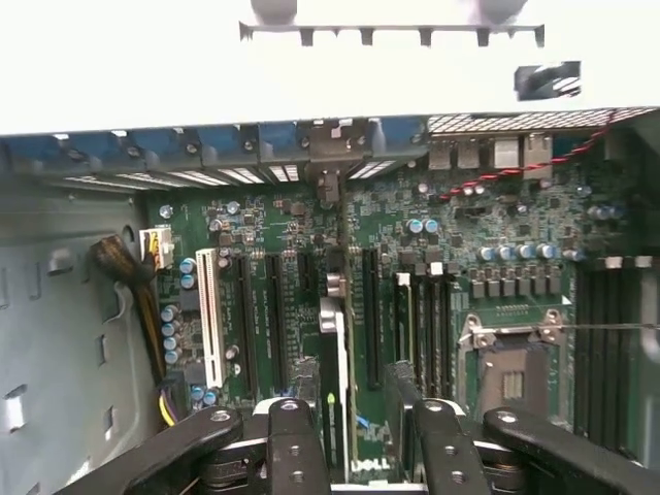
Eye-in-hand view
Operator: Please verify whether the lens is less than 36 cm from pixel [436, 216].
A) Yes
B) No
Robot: A) Yes
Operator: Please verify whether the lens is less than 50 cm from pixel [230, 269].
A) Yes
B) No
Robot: A) Yes
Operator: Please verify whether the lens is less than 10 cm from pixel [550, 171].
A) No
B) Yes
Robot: A) No
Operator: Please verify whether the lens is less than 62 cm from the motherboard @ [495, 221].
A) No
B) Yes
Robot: B) Yes
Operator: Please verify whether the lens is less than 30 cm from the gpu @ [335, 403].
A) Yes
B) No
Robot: A) Yes
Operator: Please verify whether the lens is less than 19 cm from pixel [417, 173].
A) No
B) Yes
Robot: A) No
